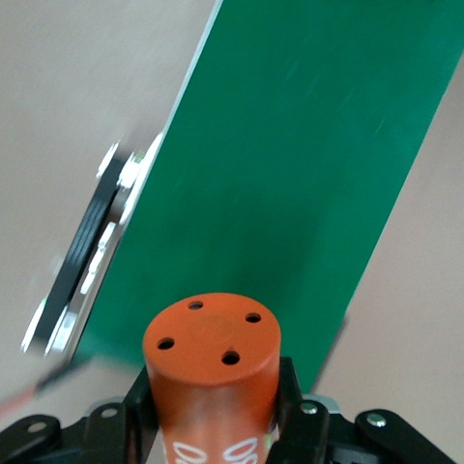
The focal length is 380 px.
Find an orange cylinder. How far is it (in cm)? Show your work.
Position in the image: (212, 345)
Edges: (149, 378), (277, 378)
Apparent span = 277 − 149 = 128 px
Real span ≈ 4.0 cm
Distance = focal length × real span ÷ apparent span = 380 × 4.0 ÷ 128 = 11.9 cm
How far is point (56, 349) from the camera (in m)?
0.214
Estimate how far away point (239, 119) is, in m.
0.212
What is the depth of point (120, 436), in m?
0.098
